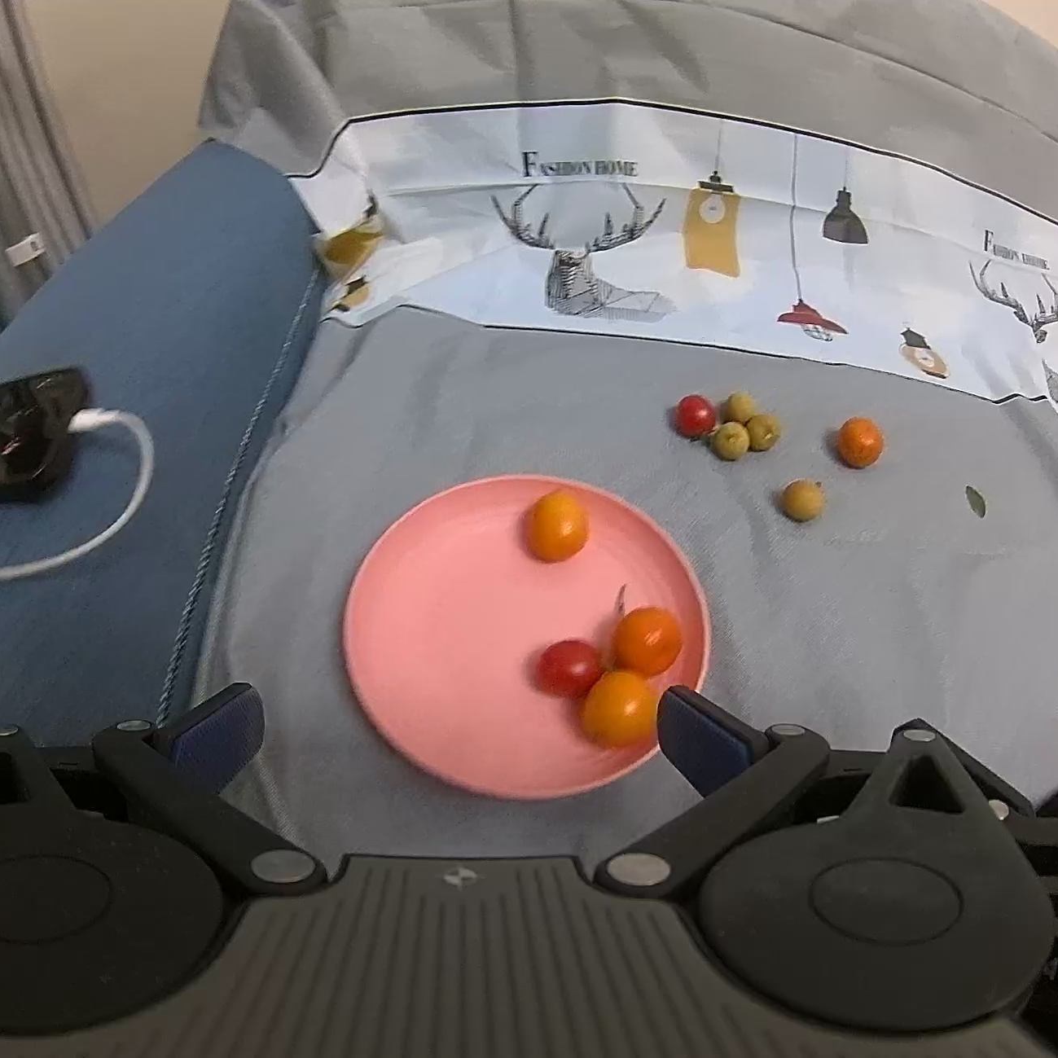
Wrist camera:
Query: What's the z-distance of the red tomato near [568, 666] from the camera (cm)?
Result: 29.8 cm
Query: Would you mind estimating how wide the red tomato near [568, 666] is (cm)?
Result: 3.5 cm
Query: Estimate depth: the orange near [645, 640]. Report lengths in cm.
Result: 29.8 cm
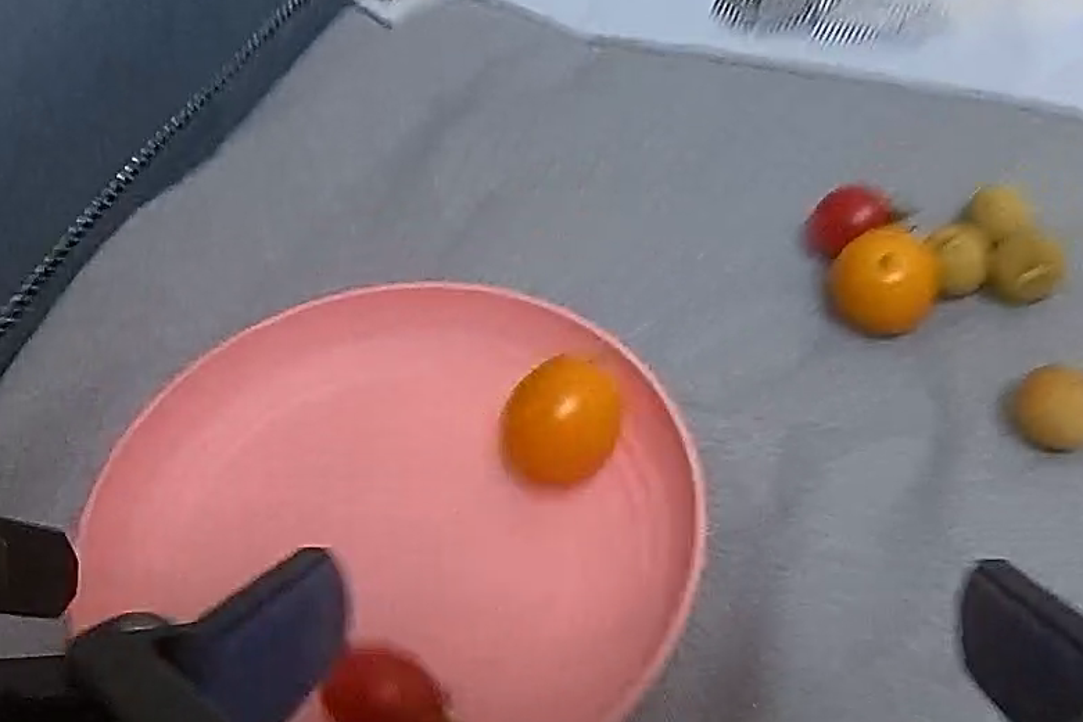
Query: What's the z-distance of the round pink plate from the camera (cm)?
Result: 34.4 cm
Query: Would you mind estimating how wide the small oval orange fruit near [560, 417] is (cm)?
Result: 3.6 cm
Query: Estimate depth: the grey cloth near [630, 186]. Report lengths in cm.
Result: 43.2 cm
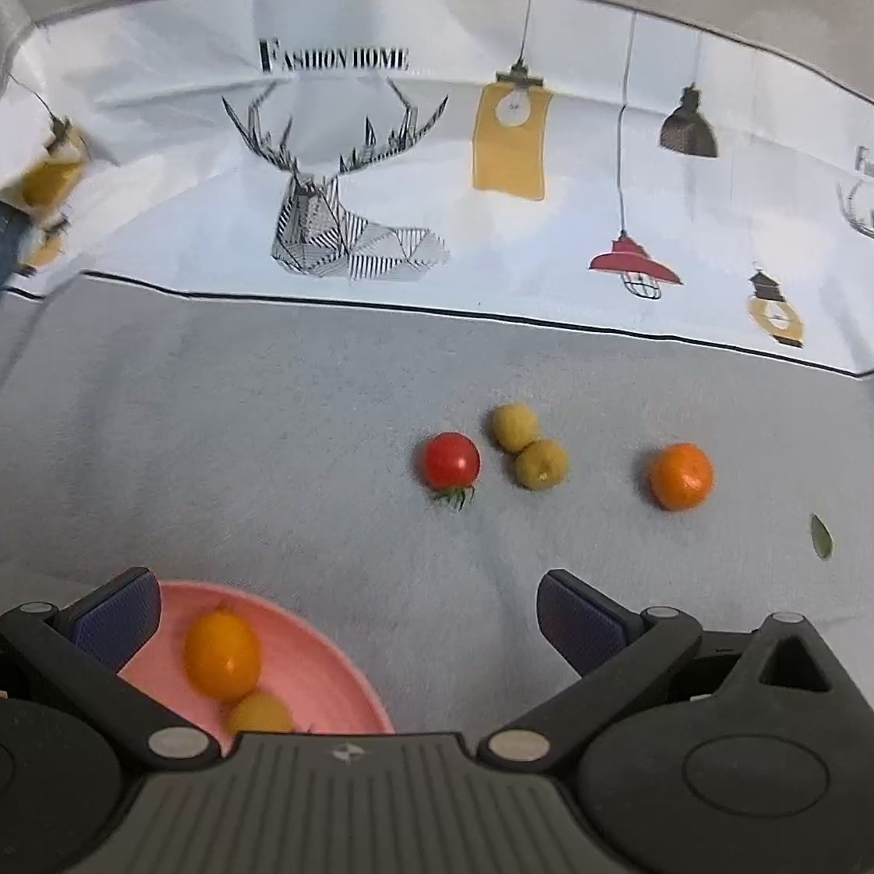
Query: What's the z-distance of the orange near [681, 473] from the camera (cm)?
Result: 28.3 cm
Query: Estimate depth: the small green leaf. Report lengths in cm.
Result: 28.6 cm
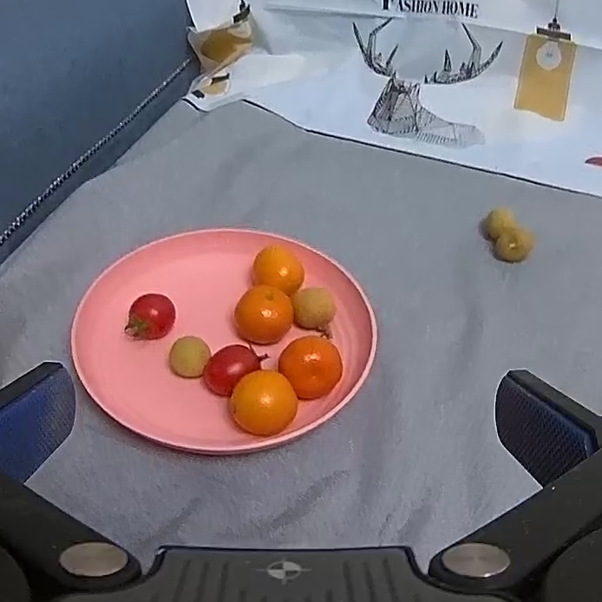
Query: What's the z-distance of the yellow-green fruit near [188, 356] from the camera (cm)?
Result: 39.5 cm
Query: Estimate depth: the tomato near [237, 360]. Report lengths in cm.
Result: 38.4 cm
